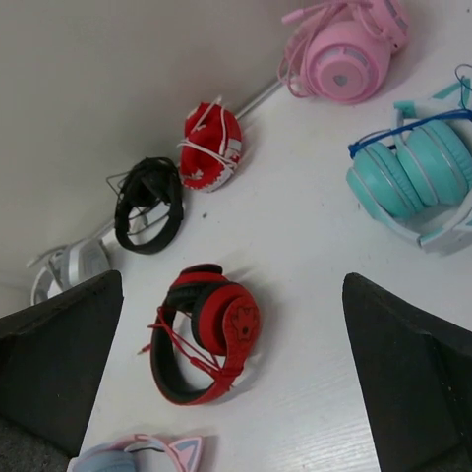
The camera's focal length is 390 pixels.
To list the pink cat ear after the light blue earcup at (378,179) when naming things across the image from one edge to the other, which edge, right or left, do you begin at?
right

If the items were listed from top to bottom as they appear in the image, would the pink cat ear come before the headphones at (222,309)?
no

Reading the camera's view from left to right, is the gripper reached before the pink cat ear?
no

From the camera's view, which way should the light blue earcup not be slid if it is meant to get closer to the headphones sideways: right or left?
right

